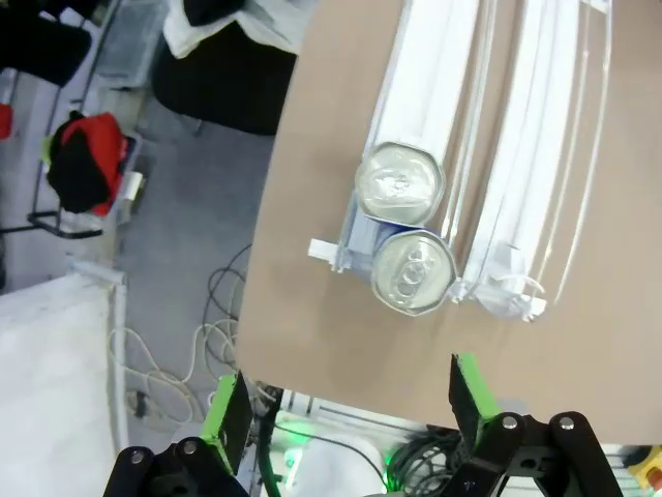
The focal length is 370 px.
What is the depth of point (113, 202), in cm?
117.2
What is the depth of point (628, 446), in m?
0.51
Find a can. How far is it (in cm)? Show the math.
Position in the image: (398, 180)
Edge pixels: (356, 175), (441, 192)
Size in pixels = √((441 - 356)² + (192 - 175)²) = 87 px
Real size ≈ 5.1 cm
Depth = focal length · real size / size in pixels = 370 · 5.1 / 87 = 21.7 cm
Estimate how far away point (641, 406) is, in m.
0.36
